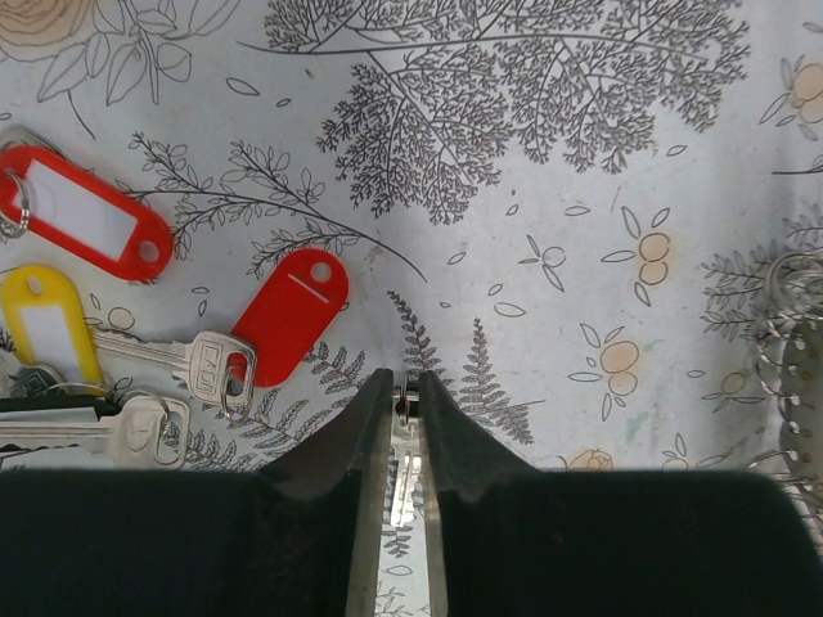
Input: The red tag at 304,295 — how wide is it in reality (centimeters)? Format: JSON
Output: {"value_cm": 2.2}
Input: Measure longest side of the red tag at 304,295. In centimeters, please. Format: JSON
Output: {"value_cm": 3.9}
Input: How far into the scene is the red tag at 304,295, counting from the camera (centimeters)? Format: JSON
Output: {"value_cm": 14.8}
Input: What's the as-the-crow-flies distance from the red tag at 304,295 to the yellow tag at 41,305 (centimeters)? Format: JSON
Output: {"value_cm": 7.6}
